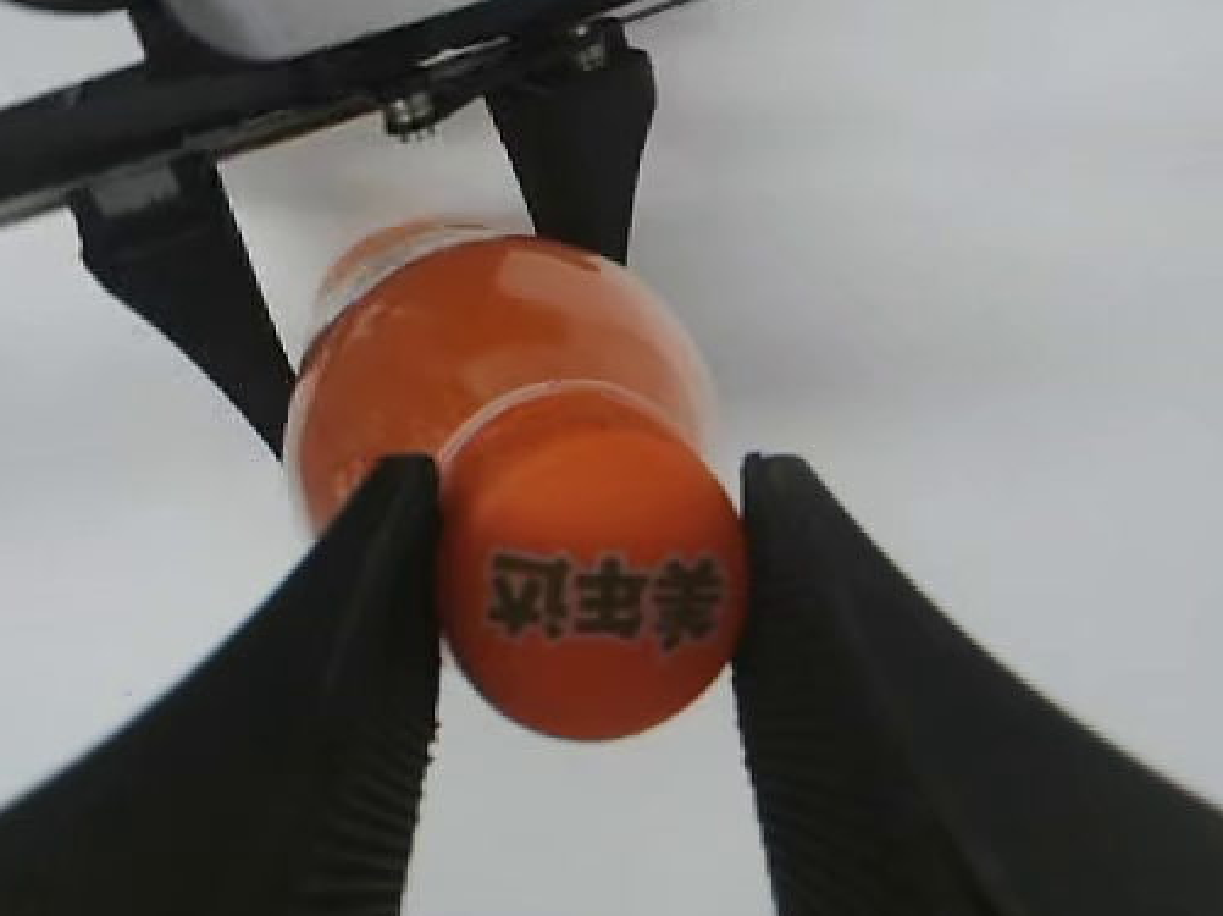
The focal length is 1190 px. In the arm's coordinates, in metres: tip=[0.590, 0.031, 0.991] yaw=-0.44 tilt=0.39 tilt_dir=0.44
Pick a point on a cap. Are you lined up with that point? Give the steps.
Cap: pixel (589, 587)
Where the gripper would land: (594, 550)
Error right in the image ≈ -0.004 m
Error up in the image ≈ 0.002 m
Image right, in the arm's axes = (cos(yaw), sin(yaw)) = (cos(-0.44), sin(-0.44)) = (0.905, -0.426)
Image up, in the arm's axes = (-sin(yaw), cos(yaw)) = (0.426, 0.905)
Move = error right × image right + error up × image up = -0.004 × (0.905, -0.426) + 0.002 × (0.426, 0.905) = (-0.003, 0.004) m
Target = tip + move = (0.590, 0.031) + (-0.003, 0.004) = (0.587, 0.035) m
Distance to move = √((-0.003)² + 0.004²) = 0.005 m
Lined up (within 0.02 m)? 0.005 < 0.02, so yes
